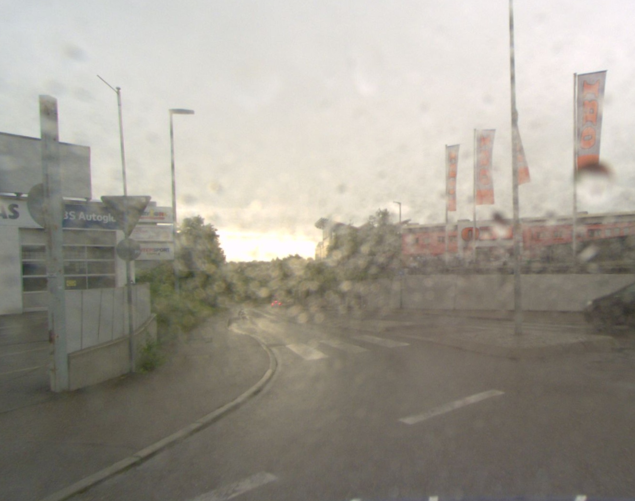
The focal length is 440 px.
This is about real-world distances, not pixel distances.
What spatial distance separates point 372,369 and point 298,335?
10.3 meters

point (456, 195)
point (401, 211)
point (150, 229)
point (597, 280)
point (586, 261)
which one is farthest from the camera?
point (150, 229)

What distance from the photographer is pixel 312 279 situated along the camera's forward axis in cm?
8014

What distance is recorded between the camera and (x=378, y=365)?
28.4 ft

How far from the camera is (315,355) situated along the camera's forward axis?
37.1ft

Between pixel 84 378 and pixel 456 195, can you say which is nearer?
pixel 84 378

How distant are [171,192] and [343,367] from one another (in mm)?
10430

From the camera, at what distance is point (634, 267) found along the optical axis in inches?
552

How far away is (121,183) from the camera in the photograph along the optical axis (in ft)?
51.6

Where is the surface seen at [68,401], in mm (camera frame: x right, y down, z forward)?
(-3261, 2111, 7065)

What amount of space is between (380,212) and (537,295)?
23560 mm

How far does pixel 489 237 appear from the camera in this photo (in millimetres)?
61261

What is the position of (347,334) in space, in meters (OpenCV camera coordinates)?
(1.23, 3.13, 16.46)

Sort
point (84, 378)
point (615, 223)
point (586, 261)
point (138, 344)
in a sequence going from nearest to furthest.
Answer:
point (84, 378) < point (138, 344) < point (586, 261) < point (615, 223)

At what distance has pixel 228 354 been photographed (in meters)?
13.0

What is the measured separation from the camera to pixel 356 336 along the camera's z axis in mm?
14791

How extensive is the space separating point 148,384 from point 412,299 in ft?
81.7

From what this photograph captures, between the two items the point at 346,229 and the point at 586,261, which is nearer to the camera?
the point at 586,261

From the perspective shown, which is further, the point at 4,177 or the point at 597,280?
the point at 4,177

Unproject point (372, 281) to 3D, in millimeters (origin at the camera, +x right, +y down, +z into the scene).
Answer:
(5347, 2851, 40329)

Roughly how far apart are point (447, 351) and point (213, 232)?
6582 centimetres

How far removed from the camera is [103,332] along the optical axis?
329 inches

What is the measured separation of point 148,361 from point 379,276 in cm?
3001
